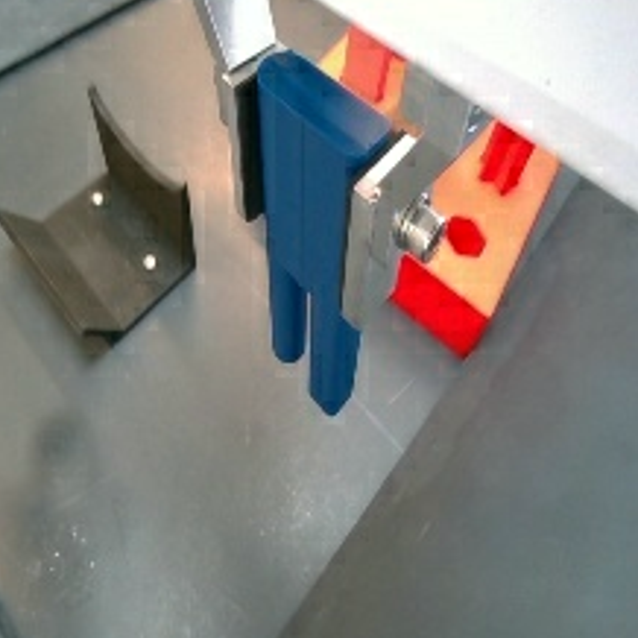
Depth comparison of pixel (103, 65) and pixel (200, 455): the farther is pixel (103, 65).
The camera depth at pixel (478, 522) is 0.26m.
The distance between the lens and pixel (572, 578) is 0.22m.
